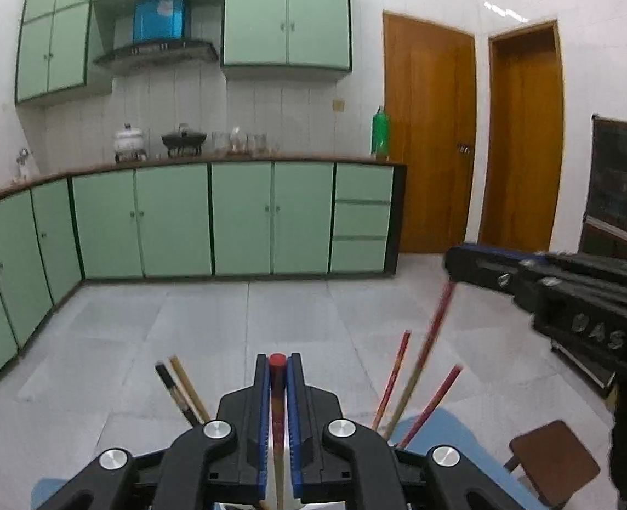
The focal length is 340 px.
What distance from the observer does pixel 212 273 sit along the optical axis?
2013mm

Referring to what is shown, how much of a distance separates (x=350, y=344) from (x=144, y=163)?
4.904 feet

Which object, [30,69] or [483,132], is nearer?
[30,69]

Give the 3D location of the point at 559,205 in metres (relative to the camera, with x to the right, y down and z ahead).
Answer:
(1.627, -0.346, 1.765)

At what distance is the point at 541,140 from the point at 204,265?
254.9 cm

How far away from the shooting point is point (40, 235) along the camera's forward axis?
4.409ft

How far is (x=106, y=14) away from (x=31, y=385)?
7.767 feet

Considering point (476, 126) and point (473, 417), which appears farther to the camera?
point (476, 126)

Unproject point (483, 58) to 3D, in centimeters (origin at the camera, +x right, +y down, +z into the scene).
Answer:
(148.1, -166.6, 223.2)

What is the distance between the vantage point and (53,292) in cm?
145.7

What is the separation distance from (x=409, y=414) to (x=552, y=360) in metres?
0.931

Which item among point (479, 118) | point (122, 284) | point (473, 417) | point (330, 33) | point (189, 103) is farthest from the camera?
point (479, 118)

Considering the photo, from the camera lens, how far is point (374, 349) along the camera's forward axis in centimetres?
145.1

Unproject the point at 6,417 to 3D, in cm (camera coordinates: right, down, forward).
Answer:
(-112.0, 58.9, 73.9)

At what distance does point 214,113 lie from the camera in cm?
216.5

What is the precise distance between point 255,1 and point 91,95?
4.485 feet

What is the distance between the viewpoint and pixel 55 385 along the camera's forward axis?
0.982 metres

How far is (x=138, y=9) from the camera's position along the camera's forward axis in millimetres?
1555

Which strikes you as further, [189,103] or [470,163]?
[470,163]

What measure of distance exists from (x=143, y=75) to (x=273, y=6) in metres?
1.065

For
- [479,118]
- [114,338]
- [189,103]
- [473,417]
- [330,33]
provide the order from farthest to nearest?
[479,118]
[189,103]
[330,33]
[114,338]
[473,417]

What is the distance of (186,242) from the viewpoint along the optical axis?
192.2 centimetres

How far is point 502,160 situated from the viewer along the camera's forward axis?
96.40 inches
